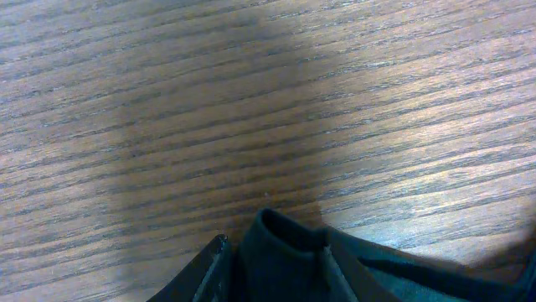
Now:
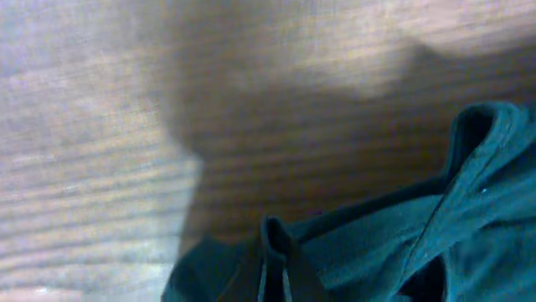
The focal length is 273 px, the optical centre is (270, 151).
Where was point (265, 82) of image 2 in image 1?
[285, 186]
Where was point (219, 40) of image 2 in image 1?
[205, 120]
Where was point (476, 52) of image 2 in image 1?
out of view
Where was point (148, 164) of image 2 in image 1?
out of view
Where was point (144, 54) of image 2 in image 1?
[81, 147]
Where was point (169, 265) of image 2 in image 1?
out of view
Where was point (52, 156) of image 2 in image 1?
out of view
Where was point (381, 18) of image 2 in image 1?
[473, 71]
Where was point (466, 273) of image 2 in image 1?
out of view
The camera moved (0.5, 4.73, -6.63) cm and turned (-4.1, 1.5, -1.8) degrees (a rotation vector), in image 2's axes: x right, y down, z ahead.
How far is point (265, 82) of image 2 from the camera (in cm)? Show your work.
Match in image 1: (285, 186)
Lens distortion: small
Corrected for the turn = (285, 186) rotated by (4.1, -1.5, 1.8) degrees = (277, 167)
Parallax in y = 167 - 82 = 85 px
Pixels from centre = 167 - 151 = 16 px
Depth = (focal length · move down - pixels from centre · move ahead) / parallax = (273 · 4.73 - 16 · (-6.63)) / 85 = (1291.29 - (-106.08)) / 85 = 1397.37 / 85 = 16.4 cm
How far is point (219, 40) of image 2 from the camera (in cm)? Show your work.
Match in image 1: (205, 120)
Lens distortion: small
Corrected for the turn = (205, 120) rotated by (4.1, -1.5, 1.8) degrees = (198, 98)
Parallax in y = 98 - 40 = 58 px
Pixels from centre = 98 - 151 = -53 px
Depth = (focal length · move down - pixels from centre · move ahead) / parallax = (273 · 4.73 - (-53) · (-6.63)) / 58 = (1291.29 - 351.39) / 58 = 939.9 / 58 = 16.2 cm
